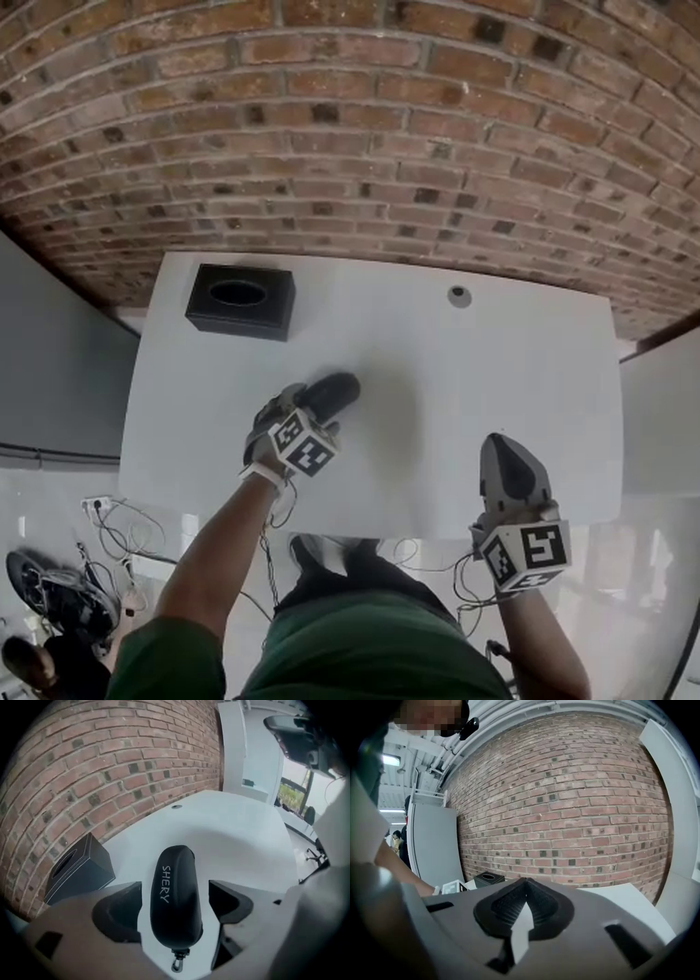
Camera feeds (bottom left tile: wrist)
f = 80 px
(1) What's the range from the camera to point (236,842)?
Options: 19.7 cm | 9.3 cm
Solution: 19.7 cm
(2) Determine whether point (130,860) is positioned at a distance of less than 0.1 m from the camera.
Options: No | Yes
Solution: No
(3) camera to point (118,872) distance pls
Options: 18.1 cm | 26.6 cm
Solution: 18.1 cm
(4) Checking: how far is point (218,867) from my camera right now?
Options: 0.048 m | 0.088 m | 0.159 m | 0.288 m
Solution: 0.159 m
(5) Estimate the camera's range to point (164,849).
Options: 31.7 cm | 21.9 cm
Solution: 21.9 cm
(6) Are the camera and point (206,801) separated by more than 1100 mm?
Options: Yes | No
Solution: No
